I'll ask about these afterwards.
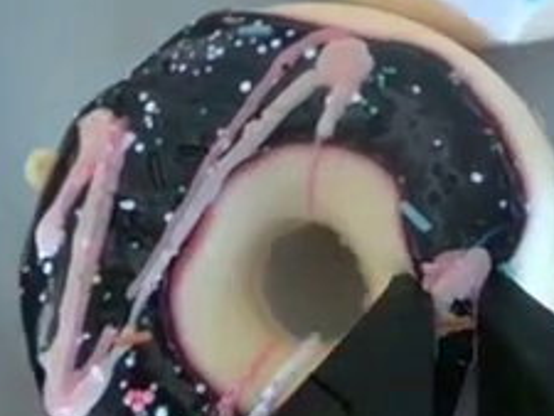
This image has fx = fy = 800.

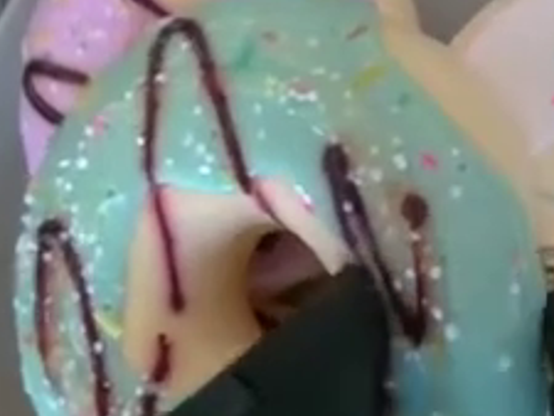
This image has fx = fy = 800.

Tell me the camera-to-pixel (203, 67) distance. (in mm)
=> 103 mm
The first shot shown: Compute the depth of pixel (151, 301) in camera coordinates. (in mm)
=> 115 mm
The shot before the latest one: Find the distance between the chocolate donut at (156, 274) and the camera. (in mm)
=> 115 mm
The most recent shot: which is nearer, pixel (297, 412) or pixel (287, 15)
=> Pixel (297, 412)
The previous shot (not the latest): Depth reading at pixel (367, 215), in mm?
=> 109 mm
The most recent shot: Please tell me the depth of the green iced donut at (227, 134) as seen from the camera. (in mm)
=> 100 mm
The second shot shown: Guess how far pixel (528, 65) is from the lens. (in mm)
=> 116 mm
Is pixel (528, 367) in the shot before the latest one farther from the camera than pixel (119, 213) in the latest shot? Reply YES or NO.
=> NO
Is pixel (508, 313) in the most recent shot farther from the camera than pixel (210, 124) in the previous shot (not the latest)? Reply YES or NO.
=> NO
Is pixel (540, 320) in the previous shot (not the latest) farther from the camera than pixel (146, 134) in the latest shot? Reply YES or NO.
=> NO
